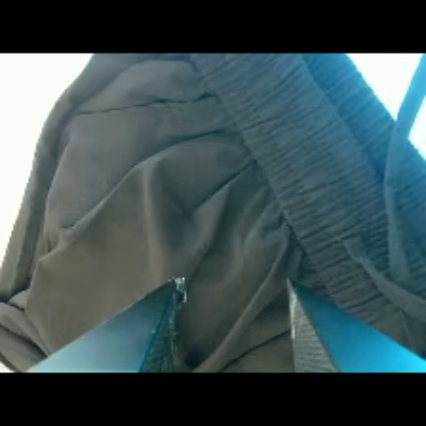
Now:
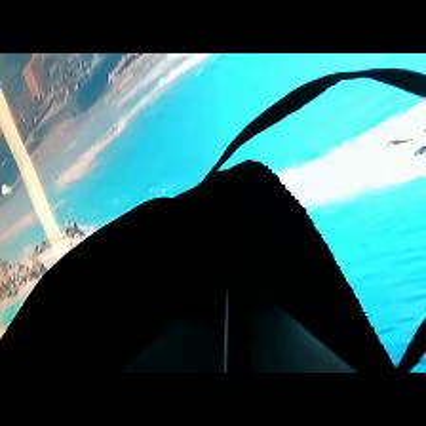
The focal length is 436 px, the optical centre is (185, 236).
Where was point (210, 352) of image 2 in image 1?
on the gripper
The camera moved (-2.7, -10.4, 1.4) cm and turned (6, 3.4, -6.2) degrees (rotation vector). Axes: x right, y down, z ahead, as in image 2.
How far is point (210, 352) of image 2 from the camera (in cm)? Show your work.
Match in image 1: it moves with the camera, so can't triangulate
Depth ≈ 10.8 cm
